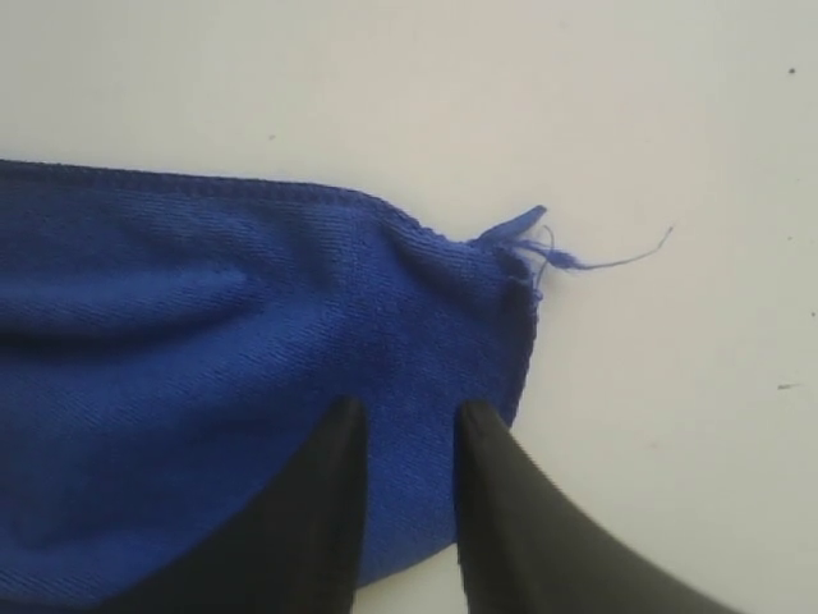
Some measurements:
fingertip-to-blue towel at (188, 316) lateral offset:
6 cm to the left
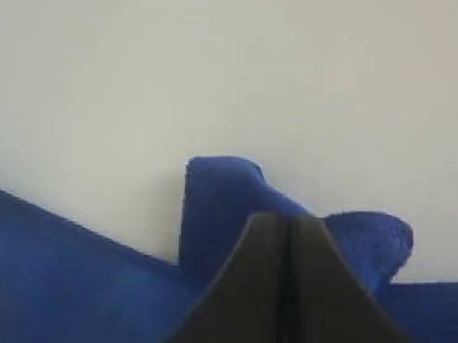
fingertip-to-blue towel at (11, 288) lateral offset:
11 cm to the left
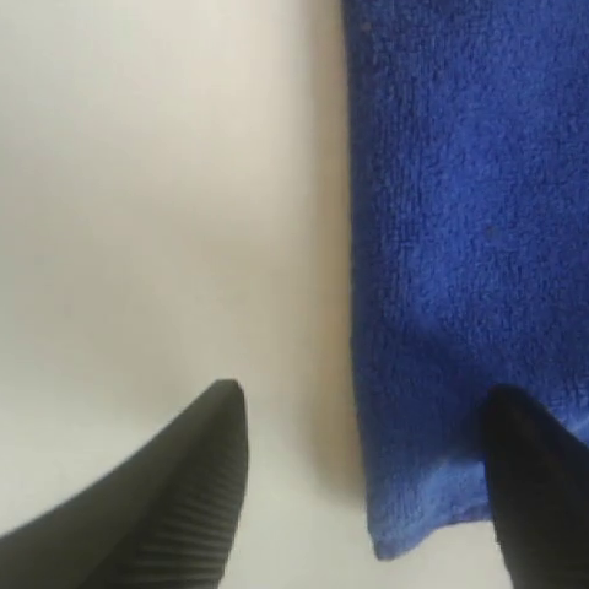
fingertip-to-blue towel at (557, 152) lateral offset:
4 cm to the right
